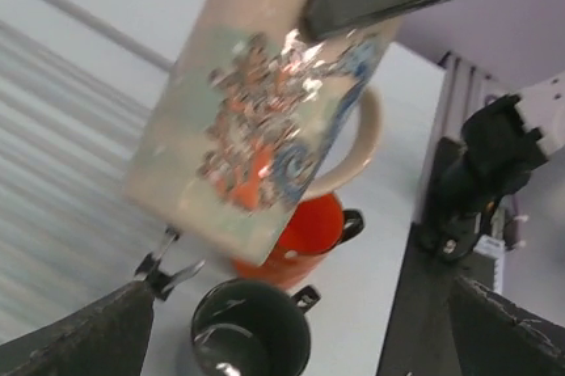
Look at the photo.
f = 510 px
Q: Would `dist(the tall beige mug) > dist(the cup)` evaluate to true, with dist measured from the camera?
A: no
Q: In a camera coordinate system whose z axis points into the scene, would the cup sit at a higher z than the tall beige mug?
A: yes
